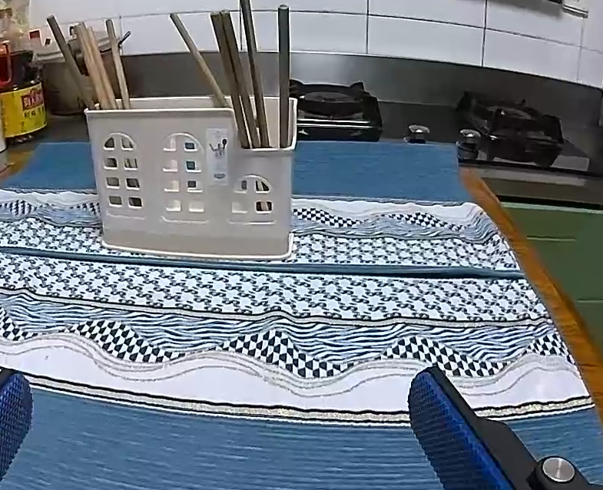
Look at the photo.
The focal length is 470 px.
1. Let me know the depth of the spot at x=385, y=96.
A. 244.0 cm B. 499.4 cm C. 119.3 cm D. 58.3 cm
C. 119.3 cm
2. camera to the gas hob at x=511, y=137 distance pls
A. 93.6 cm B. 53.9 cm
A. 93.6 cm
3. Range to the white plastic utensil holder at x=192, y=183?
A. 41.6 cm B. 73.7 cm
A. 41.6 cm
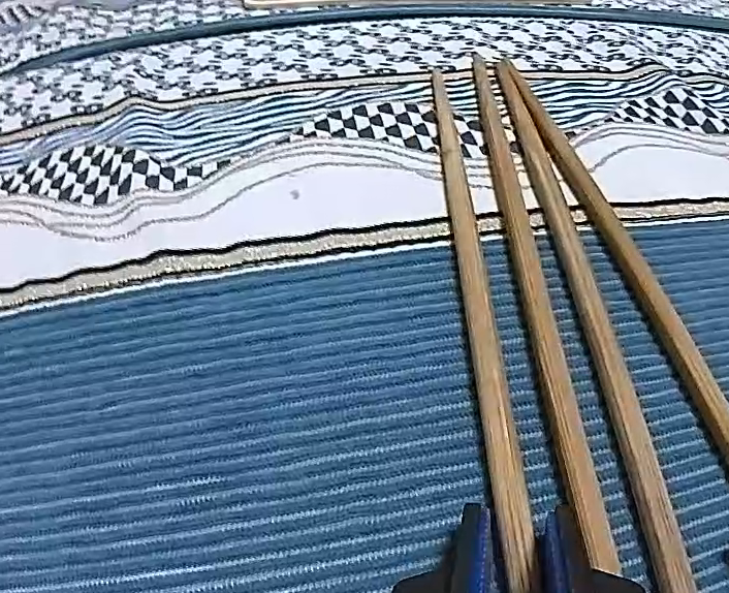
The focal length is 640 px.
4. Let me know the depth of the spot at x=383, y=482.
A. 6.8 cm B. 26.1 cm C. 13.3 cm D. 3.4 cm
C. 13.3 cm
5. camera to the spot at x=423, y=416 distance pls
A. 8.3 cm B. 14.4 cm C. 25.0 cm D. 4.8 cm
B. 14.4 cm
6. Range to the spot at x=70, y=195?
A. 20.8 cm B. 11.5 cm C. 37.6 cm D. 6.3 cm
A. 20.8 cm
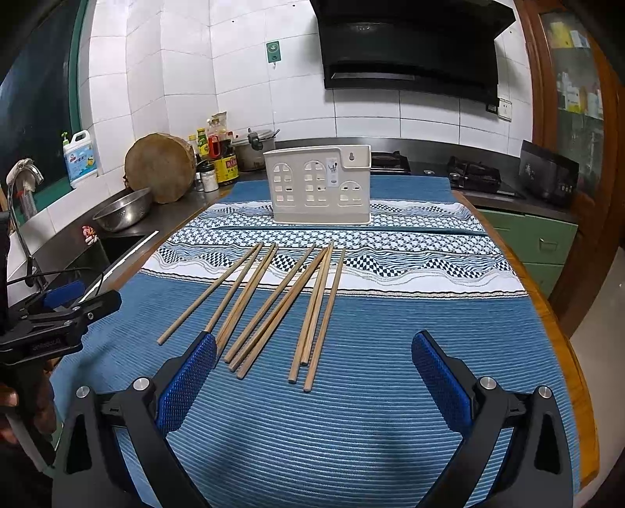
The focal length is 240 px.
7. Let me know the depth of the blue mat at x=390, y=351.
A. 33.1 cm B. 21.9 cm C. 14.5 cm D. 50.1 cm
B. 21.9 cm
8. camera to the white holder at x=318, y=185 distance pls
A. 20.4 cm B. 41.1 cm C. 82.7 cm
B. 41.1 cm
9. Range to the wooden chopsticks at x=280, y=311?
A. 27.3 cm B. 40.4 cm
A. 27.3 cm
